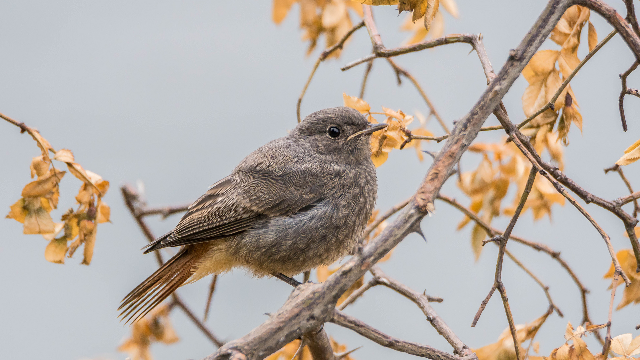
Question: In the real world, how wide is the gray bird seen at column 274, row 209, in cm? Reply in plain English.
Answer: From the image, the width of the gray bird seen at column 274, row 209 is estimated at 5.7 centimeters.

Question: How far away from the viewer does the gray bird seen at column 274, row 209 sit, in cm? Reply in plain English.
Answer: Seen from the camera, the gray bird seen at column 274, row 209 lies at a depth of 34.4 centimeters.

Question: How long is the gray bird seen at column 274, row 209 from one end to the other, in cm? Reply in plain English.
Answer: The longest side of the gray bird seen at column 274, row 209 is approximately 14.7 centimeters.

